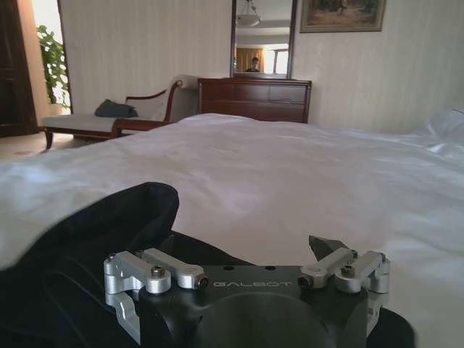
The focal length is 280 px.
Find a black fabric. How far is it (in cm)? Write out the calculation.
Pixel: (109, 109)
Opposite edges: (98, 107), (135, 110)
Size in pixels = √((135 - 98)² + (110 - 107)²) = 37 px
Physical size ≈ 44.0 cm
Depth = focal length · physical size / size in pixels = 280 · 44.0 / 37 = 333.0 cm
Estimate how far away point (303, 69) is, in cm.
310.1
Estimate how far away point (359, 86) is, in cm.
300.5
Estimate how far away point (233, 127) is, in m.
1.07
